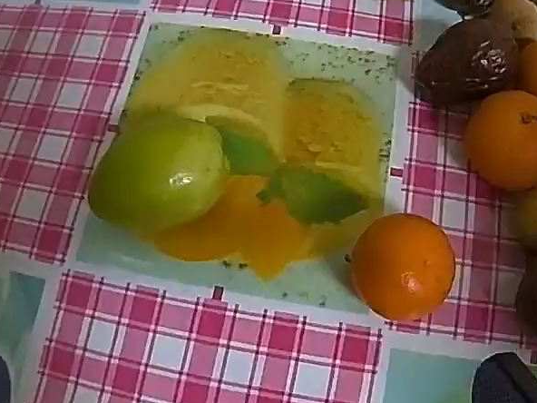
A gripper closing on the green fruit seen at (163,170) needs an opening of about 4 cm.
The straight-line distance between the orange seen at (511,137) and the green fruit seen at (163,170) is 12 cm.
